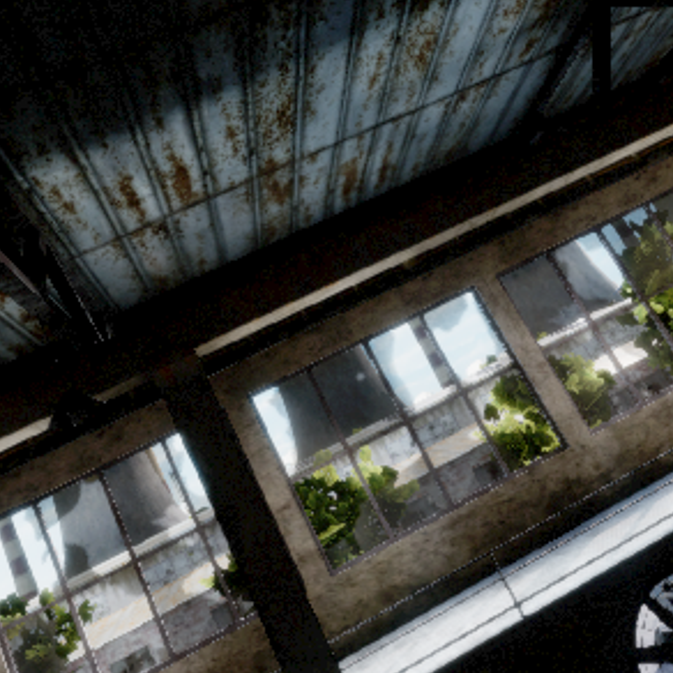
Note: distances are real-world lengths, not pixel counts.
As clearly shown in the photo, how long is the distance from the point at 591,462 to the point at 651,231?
20.8 metres

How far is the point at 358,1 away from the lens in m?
6.36

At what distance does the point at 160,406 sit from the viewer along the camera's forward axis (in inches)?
405

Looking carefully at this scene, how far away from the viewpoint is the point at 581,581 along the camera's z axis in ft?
25.9

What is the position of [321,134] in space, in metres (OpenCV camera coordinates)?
(-0.18, -2.39, 8.45)

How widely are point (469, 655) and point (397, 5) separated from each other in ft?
20.6

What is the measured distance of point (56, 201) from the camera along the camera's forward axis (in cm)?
701

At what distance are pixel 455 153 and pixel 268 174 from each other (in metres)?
3.73

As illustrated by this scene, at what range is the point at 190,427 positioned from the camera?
7248 millimetres

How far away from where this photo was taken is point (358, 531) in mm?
25243

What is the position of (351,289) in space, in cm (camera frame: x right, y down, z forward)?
(20, -74, 1081)

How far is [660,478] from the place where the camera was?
10.7 m

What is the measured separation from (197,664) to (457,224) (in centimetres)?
635

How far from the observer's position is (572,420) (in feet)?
35.3

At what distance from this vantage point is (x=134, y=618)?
31.3 meters

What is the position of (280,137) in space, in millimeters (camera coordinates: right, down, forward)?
(-637, -2246, 8010)
